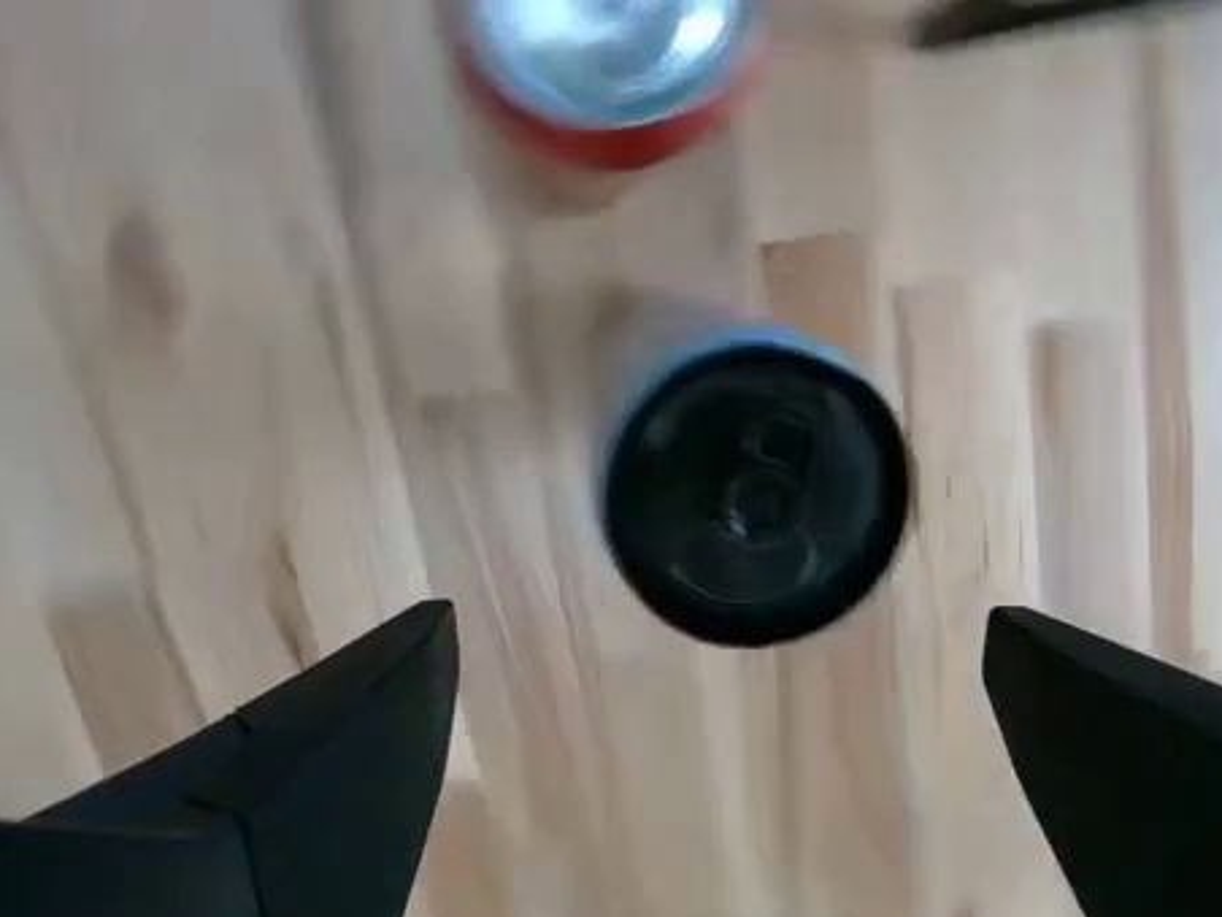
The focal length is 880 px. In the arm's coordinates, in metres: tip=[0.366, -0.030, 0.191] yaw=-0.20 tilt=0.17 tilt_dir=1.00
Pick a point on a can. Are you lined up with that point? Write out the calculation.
Can: pixel (755, 488)
Where the gripper would land: (706, 544)
Offset right in the picture ≈ 0.008 m
Offset up in the picture ≈ 0.010 m
Picture right, in the arm's axes = (cos(yaw), sin(yaw)) = (cos(-0.20), sin(-0.20)) = (0.980, -0.199)
Picture up, in the arm's axes = (-sin(yaw), cos(yaw)) = (0.199, 0.980)
Move = offset right × picture right + offset up × picture up = 0.008 × (0.980, -0.199) + 0.010 × (0.199, 0.980) = (0.010, 0.008) m
New position = tip + move = (0.366, -0.030) + (0.010, 0.008) = (0.376, -0.022) m
Distance to move = √(0.010² + 0.008²) = 0.013 m
Lined up (within 0.02 m)? 0.013 < 0.02, so yes
